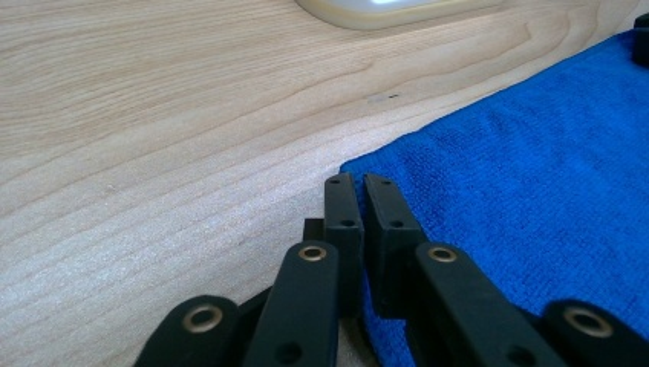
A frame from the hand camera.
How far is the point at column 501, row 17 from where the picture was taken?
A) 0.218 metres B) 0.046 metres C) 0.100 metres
A
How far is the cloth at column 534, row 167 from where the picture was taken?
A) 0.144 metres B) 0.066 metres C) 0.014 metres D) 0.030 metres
A
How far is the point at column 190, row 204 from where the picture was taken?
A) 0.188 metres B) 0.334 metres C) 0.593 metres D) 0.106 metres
D
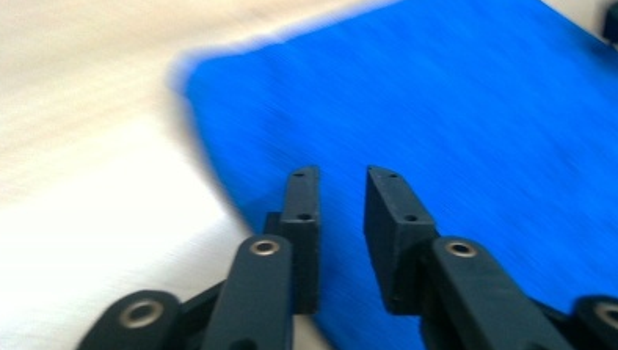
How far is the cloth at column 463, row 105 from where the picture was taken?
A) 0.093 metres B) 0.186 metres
B
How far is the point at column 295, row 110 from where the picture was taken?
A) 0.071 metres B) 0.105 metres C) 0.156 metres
C
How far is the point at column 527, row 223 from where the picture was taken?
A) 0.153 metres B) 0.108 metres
A
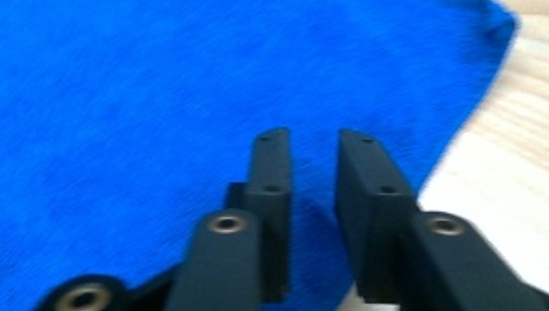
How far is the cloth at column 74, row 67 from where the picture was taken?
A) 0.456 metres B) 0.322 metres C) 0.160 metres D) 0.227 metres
C
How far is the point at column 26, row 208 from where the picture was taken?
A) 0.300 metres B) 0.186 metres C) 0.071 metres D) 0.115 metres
D
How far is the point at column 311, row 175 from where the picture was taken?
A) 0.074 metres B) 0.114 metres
B
